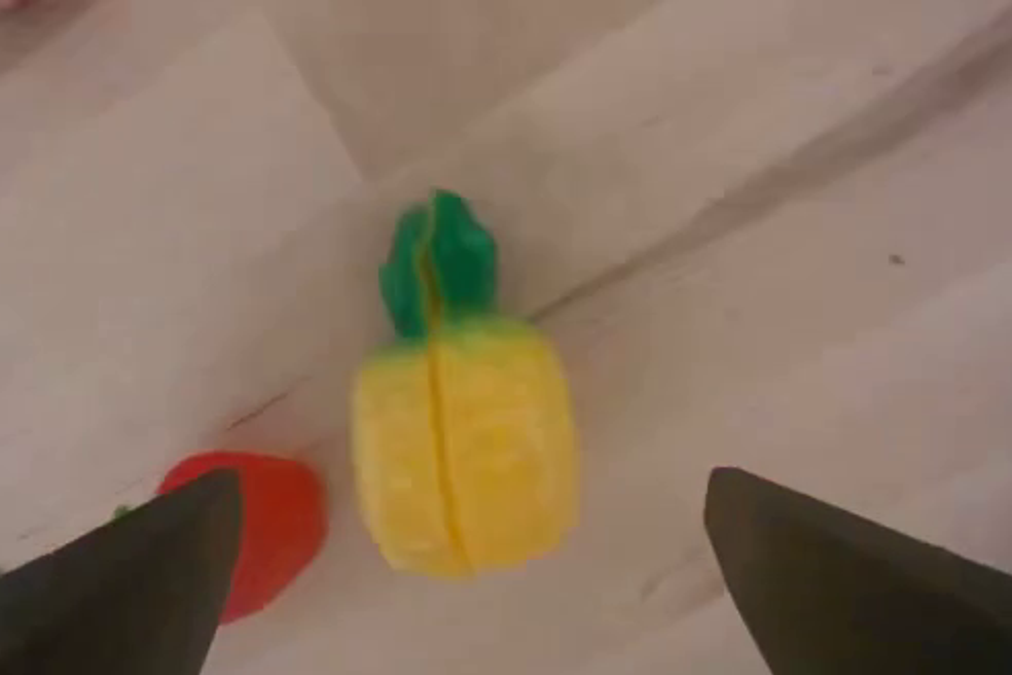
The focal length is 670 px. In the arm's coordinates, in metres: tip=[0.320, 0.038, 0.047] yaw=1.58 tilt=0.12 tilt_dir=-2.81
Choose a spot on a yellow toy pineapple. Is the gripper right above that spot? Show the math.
Yellow toy pineapple: pixel (465, 474)
Going straight down, the gripper lands at: (480, 448)
Error right in the image ≈ -0.003 m
Error up in the image ≈ -0.005 m
Image right, in the arm's axes = (cos(yaw), sin(yaw)) = (cos(1.58), sin(1.58)) = (-0.009, 1.000)
Image up, in the arm's axes = (-sin(yaw), cos(yaw)) = (-1.000, -0.009)
Move = error right · image right + error up · image up = -0.003 · (-0.009, 1.000) + (-0.005) · (-1.000, -0.009) = (0.005, -0.003) m
New position = tip + move = (0.320, 0.038) + (0.005, -0.003) = (0.325, 0.035) m
Distance to move = √(0.005² + (-0.003)²) = 0.006 m
Lined up (within 0.02 m)? 0.006 < 0.02, so yes
